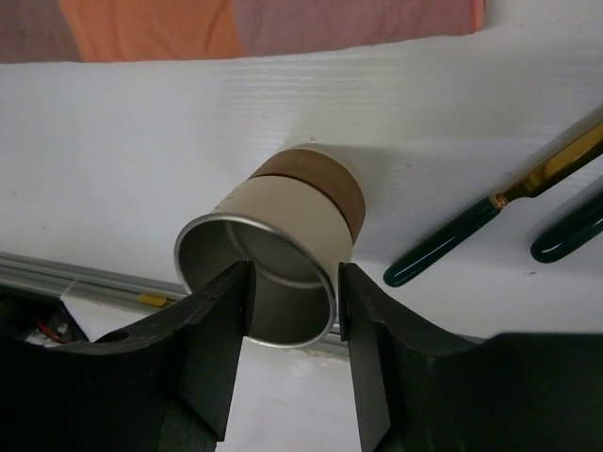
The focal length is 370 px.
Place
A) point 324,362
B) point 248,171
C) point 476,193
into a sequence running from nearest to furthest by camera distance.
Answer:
1. point 476,193
2. point 248,171
3. point 324,362

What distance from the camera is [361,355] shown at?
0.305ft

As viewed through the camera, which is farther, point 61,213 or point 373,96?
point 61,213

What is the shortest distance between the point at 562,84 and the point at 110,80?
24.0 cm

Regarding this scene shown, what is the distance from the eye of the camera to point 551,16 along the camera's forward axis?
139mm

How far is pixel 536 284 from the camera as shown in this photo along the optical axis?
0.205 metres

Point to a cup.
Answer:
[284,244]

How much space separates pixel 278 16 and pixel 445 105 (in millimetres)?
86

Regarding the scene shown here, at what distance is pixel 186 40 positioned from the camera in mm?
187

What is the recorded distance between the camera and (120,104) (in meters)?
0.234

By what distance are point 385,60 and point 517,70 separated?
5.5 cm

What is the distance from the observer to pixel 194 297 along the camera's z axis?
0.343 feet

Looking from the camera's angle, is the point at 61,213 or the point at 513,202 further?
the point at 61,213

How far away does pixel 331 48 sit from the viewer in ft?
0.545

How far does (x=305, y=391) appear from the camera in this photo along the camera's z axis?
344 millimetres

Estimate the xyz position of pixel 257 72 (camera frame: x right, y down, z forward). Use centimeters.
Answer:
(-2.7, -7.8, 19.1)

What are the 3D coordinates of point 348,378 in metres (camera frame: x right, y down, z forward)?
(0.032, 0.129, 0.307)

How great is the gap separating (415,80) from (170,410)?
159 millimetres
